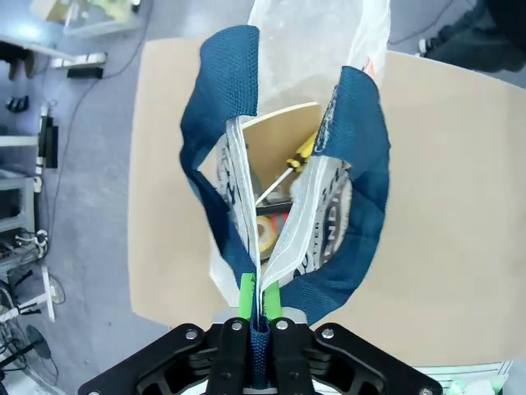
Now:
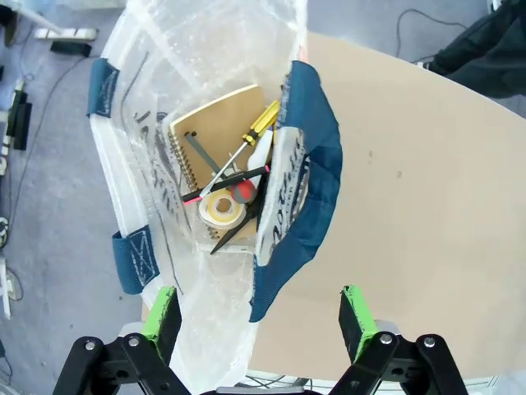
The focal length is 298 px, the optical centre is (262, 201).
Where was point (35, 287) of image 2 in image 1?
[76, 290]
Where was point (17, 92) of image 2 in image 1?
[43, 117]
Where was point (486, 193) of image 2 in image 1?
[433, 158]
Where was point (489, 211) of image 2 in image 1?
[439, 177]
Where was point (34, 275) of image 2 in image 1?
[74, 279]
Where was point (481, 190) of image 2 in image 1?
[424, 155]
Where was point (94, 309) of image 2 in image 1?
[128, 305]
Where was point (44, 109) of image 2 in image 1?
[69, 129]
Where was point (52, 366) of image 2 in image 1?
[94, 363]
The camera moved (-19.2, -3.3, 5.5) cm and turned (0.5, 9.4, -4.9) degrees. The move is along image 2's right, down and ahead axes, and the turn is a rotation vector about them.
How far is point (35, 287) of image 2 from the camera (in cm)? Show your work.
Same point in image 1: (76, 290)
Lens distortion: too large to triangulate
Estimated depth ≈ 150.8 cm
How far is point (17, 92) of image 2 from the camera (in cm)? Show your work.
Same point in image 1: (43, 117)
Lens distortion: too large to triangulate
Estimated depth ≈ 132.6 cm
